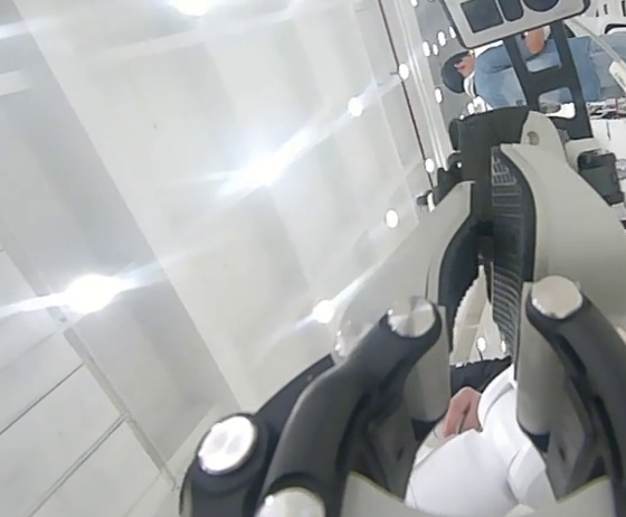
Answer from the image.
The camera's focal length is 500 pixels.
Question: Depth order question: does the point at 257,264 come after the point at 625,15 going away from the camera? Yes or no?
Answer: yes

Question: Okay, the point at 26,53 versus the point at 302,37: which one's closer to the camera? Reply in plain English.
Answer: Between the point at 26,53 and the point at 302,37, the one that comes first in depth is the point at 26,53.

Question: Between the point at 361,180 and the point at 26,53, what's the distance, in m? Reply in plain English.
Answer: The distance separating the point at 361,180 and the point at 26,53 is roughly 3.70 metres.

